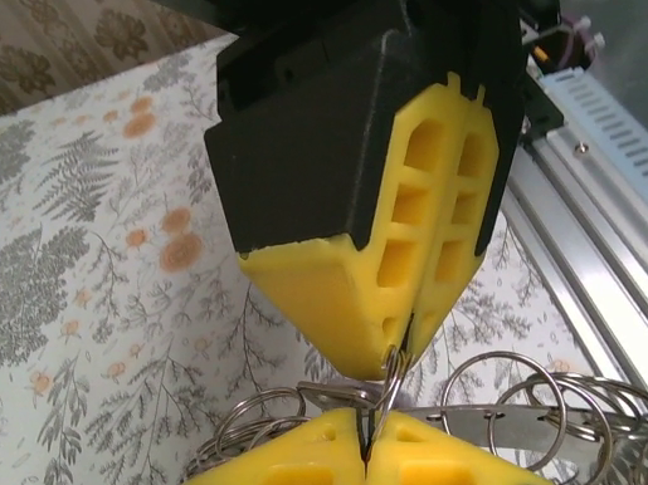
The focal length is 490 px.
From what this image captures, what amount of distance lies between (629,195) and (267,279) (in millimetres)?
326

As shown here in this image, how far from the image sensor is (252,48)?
0.11 m

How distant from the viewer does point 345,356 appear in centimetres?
10.7

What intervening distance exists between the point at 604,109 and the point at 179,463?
1.356 ft

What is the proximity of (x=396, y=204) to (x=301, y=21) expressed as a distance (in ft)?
0.14

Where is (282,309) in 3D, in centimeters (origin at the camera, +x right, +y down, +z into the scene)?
(-0.9, 1.5, 10.9)

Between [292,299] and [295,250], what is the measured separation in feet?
0.04

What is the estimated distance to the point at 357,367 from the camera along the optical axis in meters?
0.11

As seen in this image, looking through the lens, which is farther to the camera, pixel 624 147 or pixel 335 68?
pixel 624 147

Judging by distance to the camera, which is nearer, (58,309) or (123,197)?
(58,309)

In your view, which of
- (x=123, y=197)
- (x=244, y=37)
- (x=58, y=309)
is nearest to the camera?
(x=244, y=37)

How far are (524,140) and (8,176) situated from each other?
55.3 cm

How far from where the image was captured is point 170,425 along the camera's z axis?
327 millimetres

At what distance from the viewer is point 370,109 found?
8.2 cm

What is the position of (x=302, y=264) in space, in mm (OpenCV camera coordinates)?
(-4, 4, 94)

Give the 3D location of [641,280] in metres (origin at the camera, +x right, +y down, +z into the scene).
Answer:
(0.200, 0.024, 0.294)

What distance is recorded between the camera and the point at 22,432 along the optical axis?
0.36 m

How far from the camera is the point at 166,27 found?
2.232 ft

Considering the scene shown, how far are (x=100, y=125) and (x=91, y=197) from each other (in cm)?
12.7

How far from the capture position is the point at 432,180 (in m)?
0.10

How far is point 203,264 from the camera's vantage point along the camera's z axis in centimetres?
40.8

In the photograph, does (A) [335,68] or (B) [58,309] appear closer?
(A) [335,68]

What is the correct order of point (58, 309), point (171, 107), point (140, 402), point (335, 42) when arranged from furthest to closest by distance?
point (171, 107) → point (58, 309) → point (140, 402) → point (335, 42)
